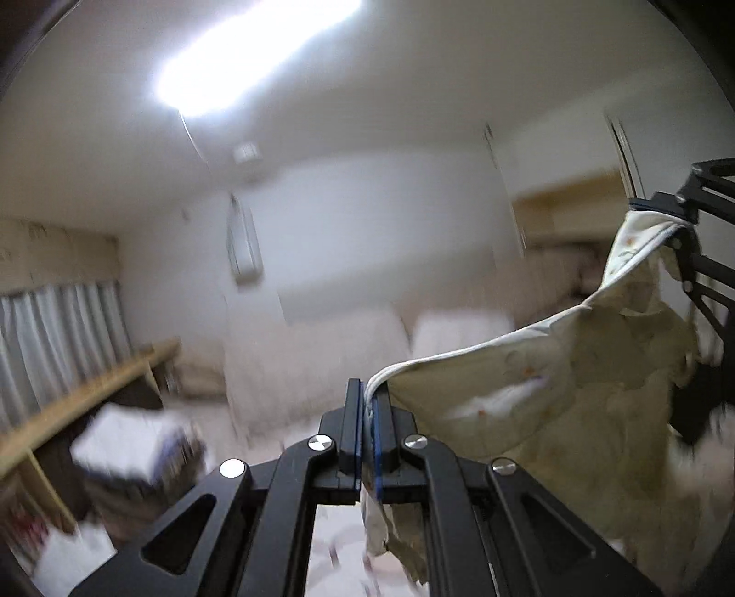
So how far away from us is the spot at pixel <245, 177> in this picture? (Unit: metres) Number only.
1.130
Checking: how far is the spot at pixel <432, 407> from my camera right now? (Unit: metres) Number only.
0.130
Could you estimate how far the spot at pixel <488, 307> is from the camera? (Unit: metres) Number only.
1.173
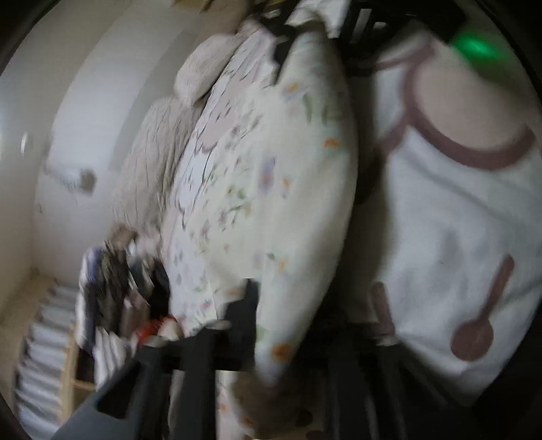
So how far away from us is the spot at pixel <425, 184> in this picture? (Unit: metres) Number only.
0.063
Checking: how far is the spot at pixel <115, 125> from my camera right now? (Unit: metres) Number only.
0.908
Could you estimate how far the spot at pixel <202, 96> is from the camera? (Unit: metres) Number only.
0.725
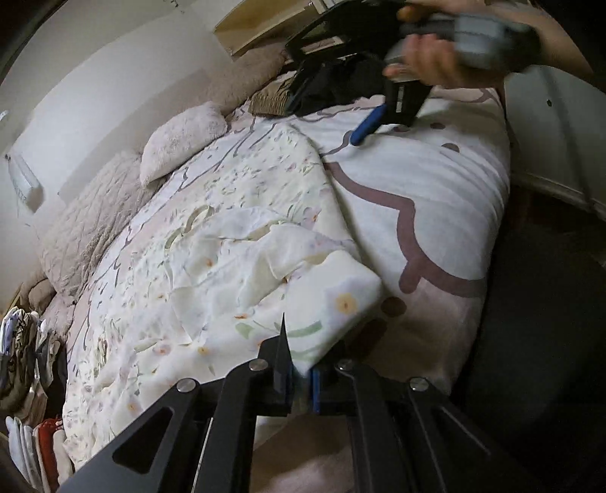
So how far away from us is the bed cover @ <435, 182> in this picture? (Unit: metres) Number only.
0.137
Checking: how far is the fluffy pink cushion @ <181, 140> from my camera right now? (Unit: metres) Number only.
0.655
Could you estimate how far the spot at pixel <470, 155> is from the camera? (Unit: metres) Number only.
0.137
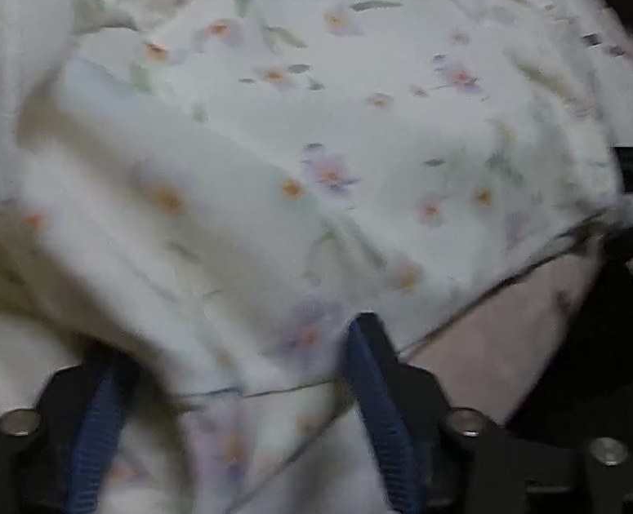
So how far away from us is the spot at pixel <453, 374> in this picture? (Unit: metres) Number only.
0.211
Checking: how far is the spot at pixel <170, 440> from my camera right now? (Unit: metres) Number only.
0.108
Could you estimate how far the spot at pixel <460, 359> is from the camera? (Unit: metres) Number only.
0.215
